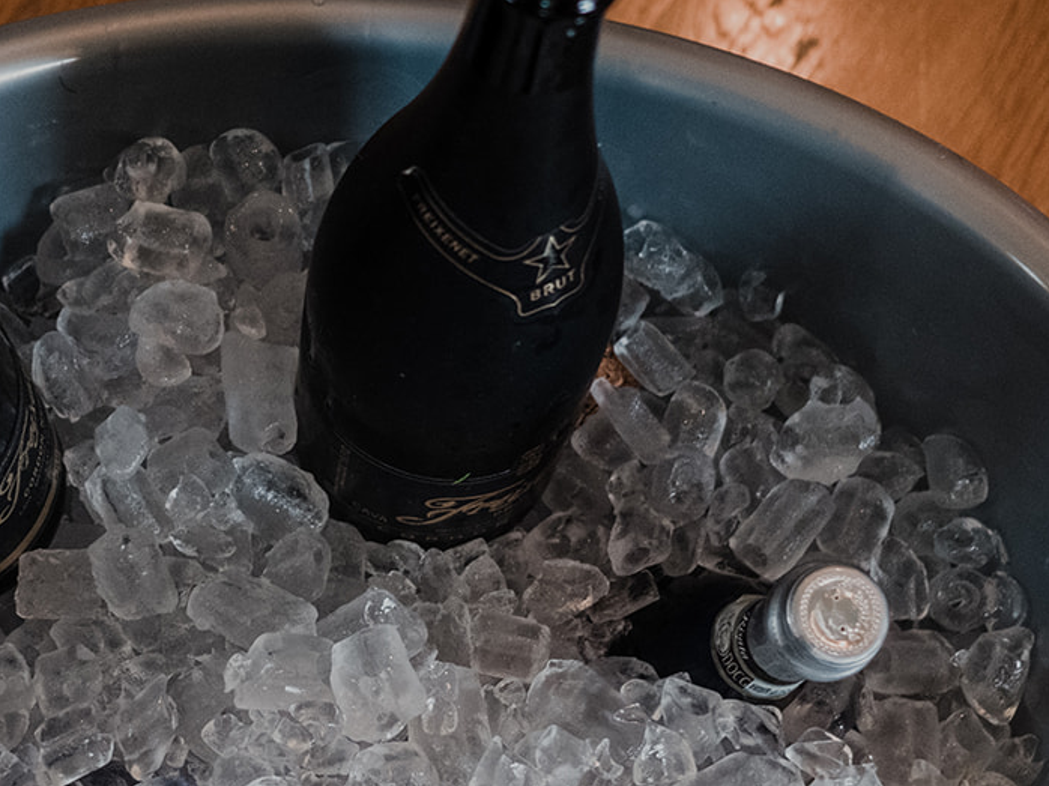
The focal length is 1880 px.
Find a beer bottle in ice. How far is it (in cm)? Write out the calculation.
Location: (762, 631)
Edge pixels: (610, 646), (885, 619)
Span in the image = √((885 − 610)² + (646 − 619)²) = 276 px
Real span ≈ 8.0 cm
Distance from the camera = focal length × real span ÷ span in the image = 1880 × 8.0 ÷ 276 = 54.5 cm
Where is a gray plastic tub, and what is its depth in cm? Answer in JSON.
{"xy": [669, 151], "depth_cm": 59.6}
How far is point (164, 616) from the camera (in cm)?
59.4
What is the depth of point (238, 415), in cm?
59.3
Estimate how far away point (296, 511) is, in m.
0.580
